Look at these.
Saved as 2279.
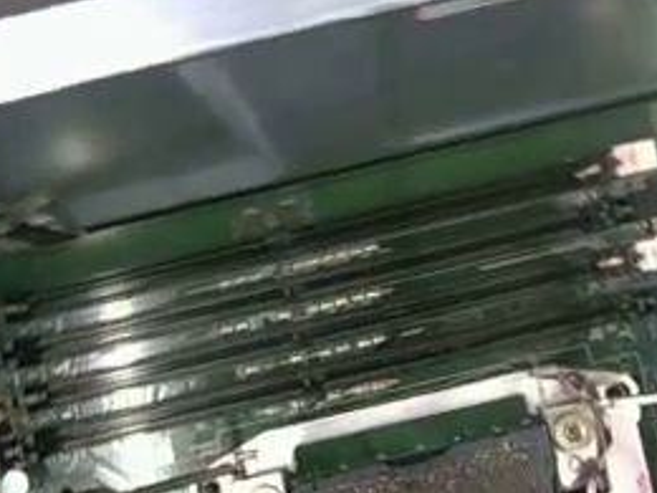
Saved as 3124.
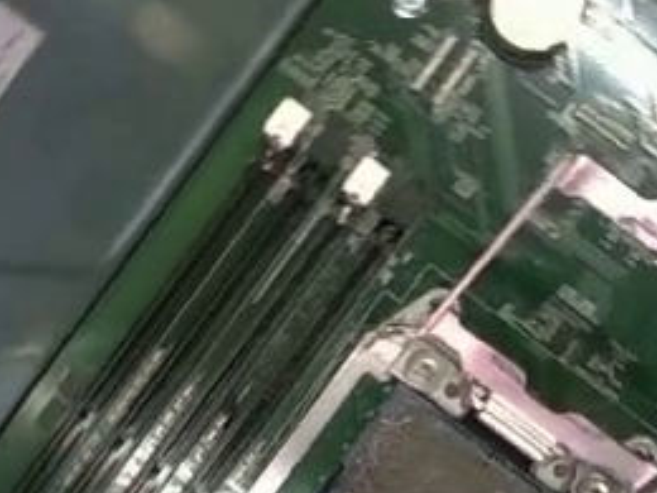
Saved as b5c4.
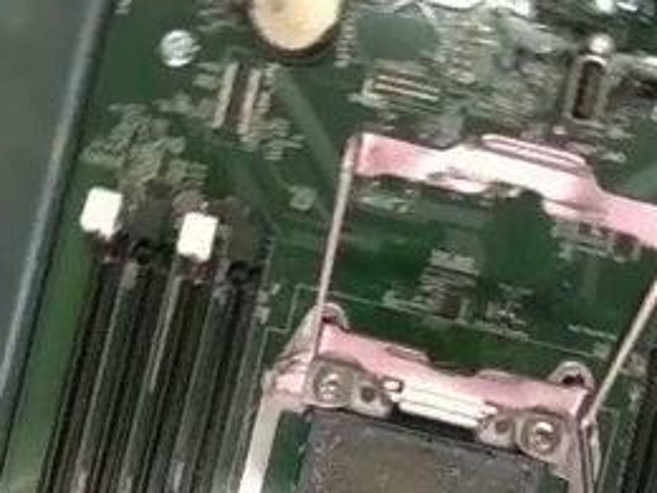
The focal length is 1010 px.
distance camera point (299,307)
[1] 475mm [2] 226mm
2

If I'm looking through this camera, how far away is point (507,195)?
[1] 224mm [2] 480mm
1

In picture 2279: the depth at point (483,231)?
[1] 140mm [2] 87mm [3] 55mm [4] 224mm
4

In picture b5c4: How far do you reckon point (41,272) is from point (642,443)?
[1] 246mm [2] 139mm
2

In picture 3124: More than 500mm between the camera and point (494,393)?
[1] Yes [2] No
2

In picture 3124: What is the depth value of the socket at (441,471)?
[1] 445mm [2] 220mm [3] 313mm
2

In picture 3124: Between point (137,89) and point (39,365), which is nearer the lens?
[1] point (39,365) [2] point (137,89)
2

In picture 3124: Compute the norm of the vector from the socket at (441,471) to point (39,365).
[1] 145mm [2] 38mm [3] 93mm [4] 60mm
3

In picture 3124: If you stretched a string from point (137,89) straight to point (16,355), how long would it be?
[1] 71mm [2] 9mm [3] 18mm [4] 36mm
1

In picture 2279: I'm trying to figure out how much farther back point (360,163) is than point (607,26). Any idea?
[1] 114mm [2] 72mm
2

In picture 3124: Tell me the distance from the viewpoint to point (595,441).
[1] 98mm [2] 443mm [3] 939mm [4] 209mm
4

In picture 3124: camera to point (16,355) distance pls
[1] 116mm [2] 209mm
2

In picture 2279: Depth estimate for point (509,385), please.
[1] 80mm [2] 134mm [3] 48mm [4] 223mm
4

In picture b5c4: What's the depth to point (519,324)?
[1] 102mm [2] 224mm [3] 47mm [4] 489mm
2

